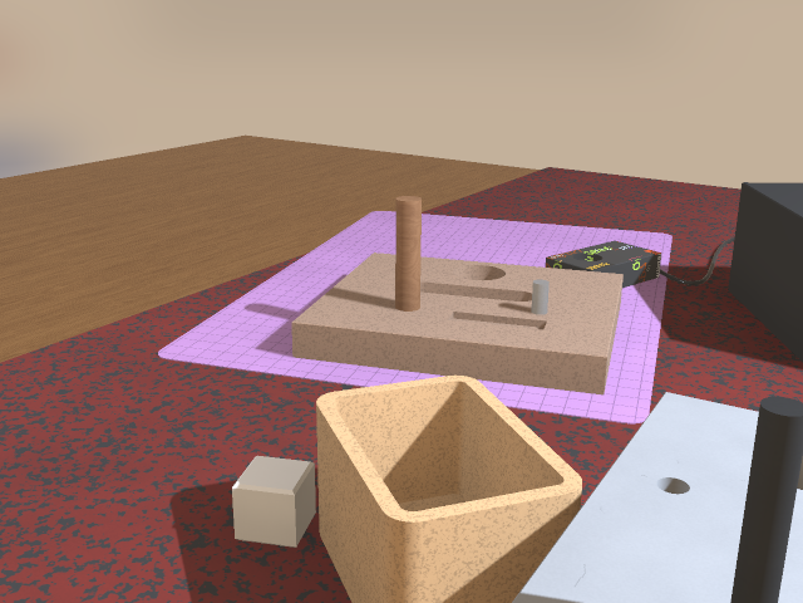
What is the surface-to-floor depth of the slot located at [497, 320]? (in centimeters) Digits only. 0.4
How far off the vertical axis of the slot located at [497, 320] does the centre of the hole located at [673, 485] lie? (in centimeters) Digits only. 24.5
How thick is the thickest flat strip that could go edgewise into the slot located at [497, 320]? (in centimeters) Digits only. 1.5
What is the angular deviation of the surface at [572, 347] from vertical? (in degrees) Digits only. 88
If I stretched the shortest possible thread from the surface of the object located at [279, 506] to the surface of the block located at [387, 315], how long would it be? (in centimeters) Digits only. 14.9
